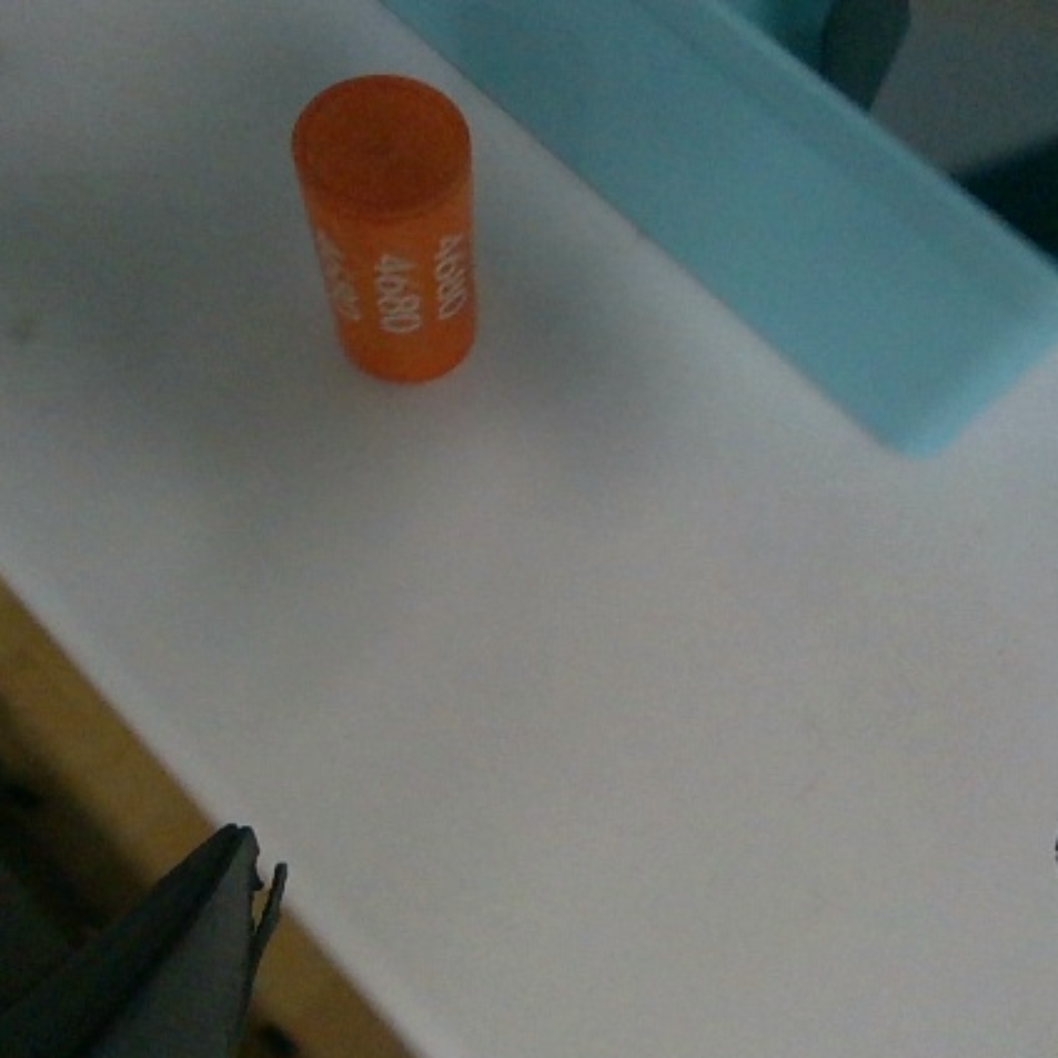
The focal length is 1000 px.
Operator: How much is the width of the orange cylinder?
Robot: Approx. 41 millimeters
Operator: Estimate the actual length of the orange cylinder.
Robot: Approx. 86 millimeters
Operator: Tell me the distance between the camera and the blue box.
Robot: Approx. 273 millimeters
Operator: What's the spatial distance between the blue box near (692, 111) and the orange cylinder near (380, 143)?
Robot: Approx. 88 millimeters
